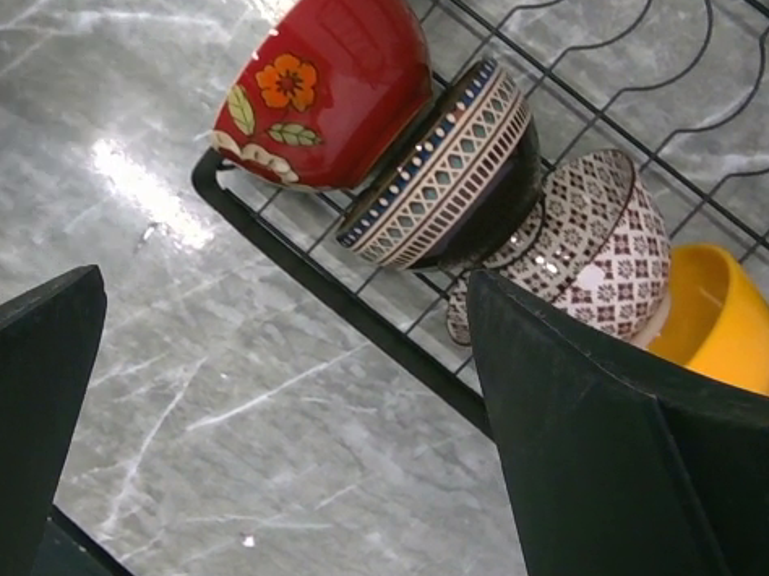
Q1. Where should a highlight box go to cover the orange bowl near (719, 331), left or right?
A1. right

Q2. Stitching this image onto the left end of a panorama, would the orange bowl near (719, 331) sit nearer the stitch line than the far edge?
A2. yes

